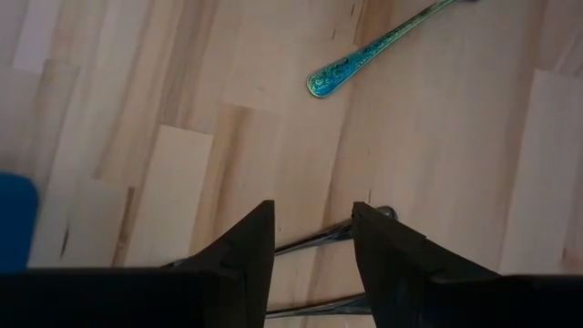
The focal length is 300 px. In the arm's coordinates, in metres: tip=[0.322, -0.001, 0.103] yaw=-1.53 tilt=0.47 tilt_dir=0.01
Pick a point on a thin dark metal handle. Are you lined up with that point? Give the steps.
Thin dark metal handle: at (337, 233)
Where the gripper would land: (306, 211)
Gap right in the image ≈ 0.023 m
Gap up in the image ≈ -0.017 m
Image right, in the arm's axes = (cos(yaw), sin(yaw)) = (cos(-1.53), sin(-1.53)) = (0.041, -0.999)
Image up, in the arm's axes = (-sin(yaw), cos(yaw)) = (0.999, 0.041)
Move = gap right × image right + gap up × image up = 0.023 × (0.041, -0.999) + (-0.017) × (0.999, 0.041) = (-0.016, -0.024) m
New position = tip + move = (0.322, -0.001) + (-0.016, -0.024) = (0.306, -0.025) m
Distance to move = √((-0.016)² + (-0.024)²) = 0.029 m
Lined up (within 0.02 m)? 0.029 ≥ 0.02, so no
